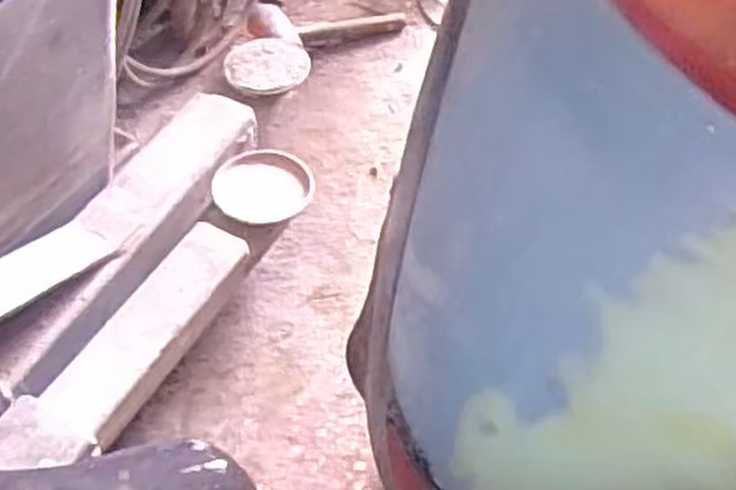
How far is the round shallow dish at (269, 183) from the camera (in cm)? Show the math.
Edge pixels: (210, 188), (314, 188)
Actual span ≈ 13.7 cm
Span in the image = 314 − 210 = 104 px
Focal length ≈ 860 px
Depth = focal length × actual span ÷ span in the image = 860 × 13.7 ÷ 104 = 113.3 cm
